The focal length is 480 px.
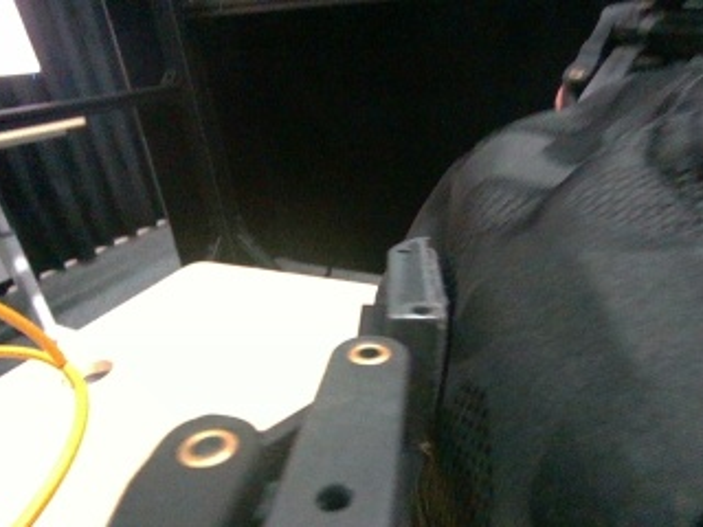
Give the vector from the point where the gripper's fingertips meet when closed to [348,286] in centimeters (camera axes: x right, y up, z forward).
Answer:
(-2.3, -2.2, 51.5)

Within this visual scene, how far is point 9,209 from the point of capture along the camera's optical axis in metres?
2.058

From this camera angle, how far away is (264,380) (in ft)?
1.546

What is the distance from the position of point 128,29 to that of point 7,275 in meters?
0.994

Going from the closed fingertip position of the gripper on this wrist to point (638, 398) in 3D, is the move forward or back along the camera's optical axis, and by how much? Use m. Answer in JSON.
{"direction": "back", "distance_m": 0.062}

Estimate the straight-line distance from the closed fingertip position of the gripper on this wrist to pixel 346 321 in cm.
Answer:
44.4

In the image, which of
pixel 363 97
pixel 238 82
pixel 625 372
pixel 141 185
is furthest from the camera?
pixel 141 185

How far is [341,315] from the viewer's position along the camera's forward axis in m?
0.566

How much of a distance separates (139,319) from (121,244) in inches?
87.91

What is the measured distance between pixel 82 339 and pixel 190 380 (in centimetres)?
18.3

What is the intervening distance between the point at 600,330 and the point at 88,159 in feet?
8.544

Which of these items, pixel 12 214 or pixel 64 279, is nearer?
pixel 12 214

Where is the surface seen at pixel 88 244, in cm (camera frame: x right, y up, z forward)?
(-121.7, 8.7, 233.9)

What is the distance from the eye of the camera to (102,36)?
86.62 inches

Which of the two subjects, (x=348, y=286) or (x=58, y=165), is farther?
(x=58, y=165)

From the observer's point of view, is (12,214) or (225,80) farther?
(12,214)

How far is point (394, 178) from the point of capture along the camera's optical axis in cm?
105.4

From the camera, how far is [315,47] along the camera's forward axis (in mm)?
981

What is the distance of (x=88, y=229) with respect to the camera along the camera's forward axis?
7.741ft

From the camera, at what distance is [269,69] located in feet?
3.429

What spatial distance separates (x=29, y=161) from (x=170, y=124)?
89.2 cm

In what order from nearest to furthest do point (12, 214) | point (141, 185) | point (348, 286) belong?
1. point (348, 286)
2. point (12, 214)
3. point (141, 185)

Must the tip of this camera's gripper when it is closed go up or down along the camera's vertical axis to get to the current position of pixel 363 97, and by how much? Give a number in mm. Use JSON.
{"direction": "up", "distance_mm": 352}

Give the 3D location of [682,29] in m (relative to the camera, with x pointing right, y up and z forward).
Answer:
(0.135, 0.096, 0.182)

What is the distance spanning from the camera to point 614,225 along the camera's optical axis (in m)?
0.078

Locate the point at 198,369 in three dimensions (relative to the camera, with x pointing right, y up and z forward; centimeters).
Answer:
(-15.4, -10.9, 50.2)

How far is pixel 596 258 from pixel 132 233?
9.036 feet
